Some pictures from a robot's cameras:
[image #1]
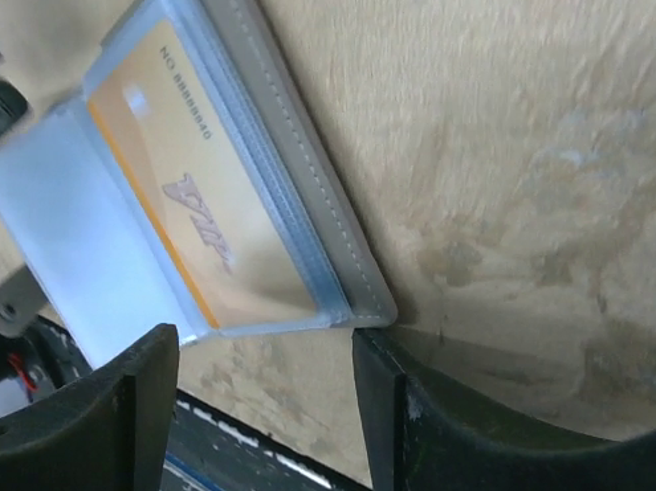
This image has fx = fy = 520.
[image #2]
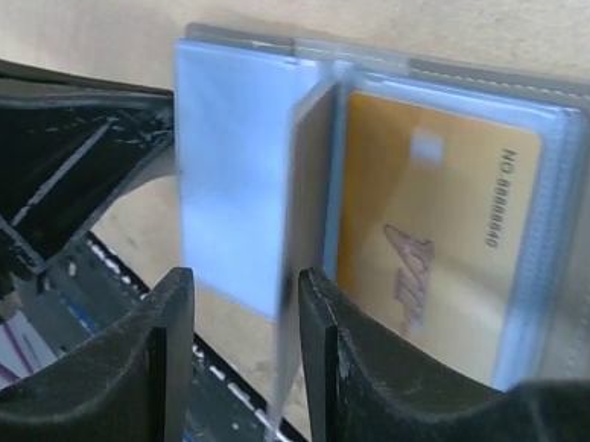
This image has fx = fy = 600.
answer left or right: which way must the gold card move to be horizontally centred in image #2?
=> left
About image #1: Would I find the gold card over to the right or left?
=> left
